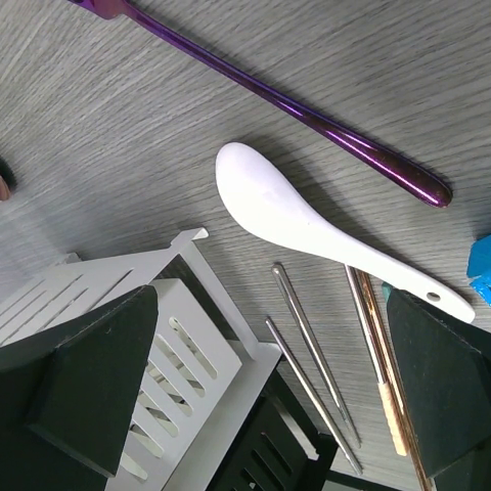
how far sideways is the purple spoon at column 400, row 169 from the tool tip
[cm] right 4.9 centimetres
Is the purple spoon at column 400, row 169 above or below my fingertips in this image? above
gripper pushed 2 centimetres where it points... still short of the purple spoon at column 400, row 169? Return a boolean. true
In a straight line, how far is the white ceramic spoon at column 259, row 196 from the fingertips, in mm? 47 millimetres
